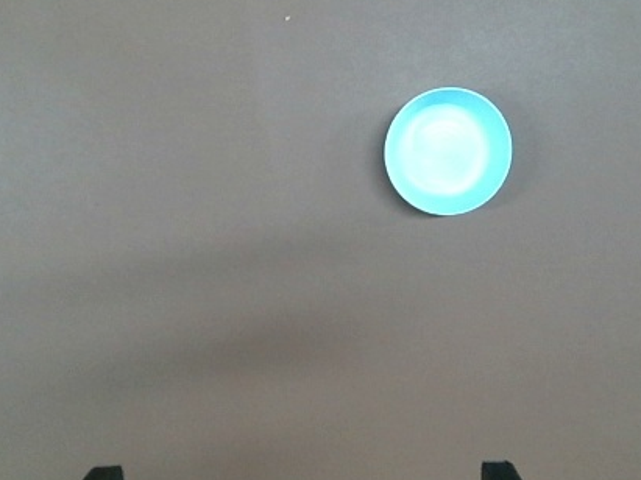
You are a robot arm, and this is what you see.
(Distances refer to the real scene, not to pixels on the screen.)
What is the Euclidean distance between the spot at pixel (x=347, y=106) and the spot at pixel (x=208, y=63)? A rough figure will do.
6 inches
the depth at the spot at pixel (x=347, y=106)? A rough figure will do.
24 inches
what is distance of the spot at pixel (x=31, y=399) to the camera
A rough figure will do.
27 inches
